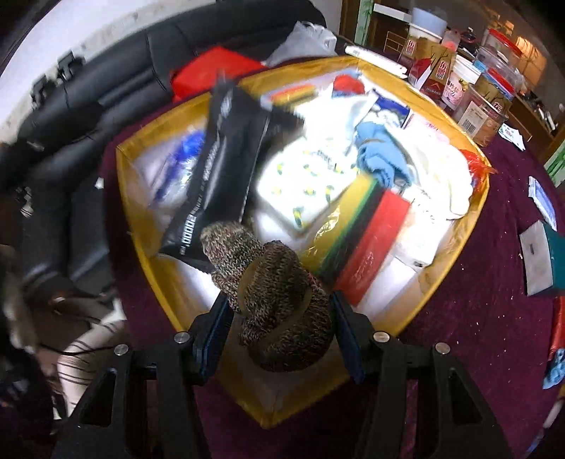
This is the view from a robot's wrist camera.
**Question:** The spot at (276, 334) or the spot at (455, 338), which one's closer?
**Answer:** the spot at (276, 334)

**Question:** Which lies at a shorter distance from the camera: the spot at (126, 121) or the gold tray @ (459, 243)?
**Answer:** the gold tray @ (459, 243)

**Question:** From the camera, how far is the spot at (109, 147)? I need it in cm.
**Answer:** around 21.3 cm

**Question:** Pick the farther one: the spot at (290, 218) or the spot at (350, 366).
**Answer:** the spot at (290, 218)

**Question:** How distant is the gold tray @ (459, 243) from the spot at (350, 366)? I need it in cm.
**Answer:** around 11.5 cm

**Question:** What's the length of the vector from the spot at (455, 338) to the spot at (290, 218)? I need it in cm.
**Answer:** around 16.8 cm

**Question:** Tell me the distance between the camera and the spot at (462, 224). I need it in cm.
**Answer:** around 13.4 cm

